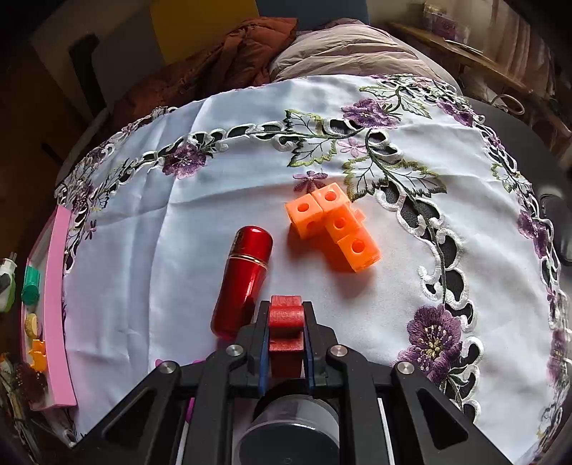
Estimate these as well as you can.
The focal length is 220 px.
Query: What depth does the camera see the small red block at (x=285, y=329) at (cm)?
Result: 9.8 centimeters
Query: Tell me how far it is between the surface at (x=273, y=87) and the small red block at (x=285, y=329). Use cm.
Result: 30.6 centimeters
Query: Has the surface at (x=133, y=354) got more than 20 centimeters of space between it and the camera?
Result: no
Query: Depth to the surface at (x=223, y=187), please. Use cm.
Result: 18.3 centimeters
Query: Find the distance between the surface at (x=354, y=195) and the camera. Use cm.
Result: 16.2 centimeters
